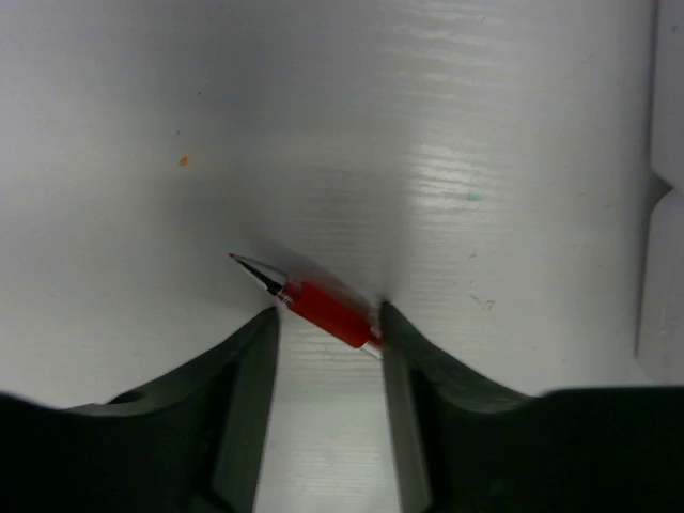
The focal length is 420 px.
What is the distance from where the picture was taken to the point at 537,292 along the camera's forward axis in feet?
0.500

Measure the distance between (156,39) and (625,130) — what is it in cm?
12.5

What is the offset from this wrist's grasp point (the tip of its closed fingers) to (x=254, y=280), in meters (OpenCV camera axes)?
(-0.024, -0.012, -0.008)

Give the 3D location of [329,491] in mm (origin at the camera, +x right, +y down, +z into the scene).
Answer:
(-8, 133, 240)

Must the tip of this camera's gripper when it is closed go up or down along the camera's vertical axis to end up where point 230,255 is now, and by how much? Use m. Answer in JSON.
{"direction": "up", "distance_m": 0.020}

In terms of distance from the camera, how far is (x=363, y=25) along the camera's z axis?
3.86 inches

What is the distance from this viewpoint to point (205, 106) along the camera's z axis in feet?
0.353

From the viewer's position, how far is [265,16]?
0.096 m

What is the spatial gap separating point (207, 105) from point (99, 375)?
0.409ft

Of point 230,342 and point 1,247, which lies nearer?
point 230,342

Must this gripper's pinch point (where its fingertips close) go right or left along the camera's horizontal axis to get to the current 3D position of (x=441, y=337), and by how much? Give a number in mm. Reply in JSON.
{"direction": "right", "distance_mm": 43}

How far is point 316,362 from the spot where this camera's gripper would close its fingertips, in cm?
3.2

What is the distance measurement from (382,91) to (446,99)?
17mm

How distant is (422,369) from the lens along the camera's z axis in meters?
0.088

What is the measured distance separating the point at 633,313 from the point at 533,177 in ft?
0.259

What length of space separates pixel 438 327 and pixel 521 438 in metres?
0.127

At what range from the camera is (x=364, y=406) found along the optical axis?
19.1 cm

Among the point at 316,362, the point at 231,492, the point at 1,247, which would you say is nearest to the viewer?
the point at 231,492

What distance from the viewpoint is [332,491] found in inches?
9.47

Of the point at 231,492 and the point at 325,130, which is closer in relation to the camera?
the point at 231,492

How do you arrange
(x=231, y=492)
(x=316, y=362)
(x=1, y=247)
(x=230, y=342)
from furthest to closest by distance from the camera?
(x=316, y=362) → (x=1, y=247) → (x=230, y=342) → (x=231, y=492)

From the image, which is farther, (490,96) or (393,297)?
(393,297)

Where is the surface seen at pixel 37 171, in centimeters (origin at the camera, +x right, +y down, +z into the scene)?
(-8.5, -2.5, 11.6)

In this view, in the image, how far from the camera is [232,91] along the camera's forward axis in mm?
106

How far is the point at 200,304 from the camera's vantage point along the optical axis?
149 millimetres

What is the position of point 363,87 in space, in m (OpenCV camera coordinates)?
(0.005, -0.044, 0.107)
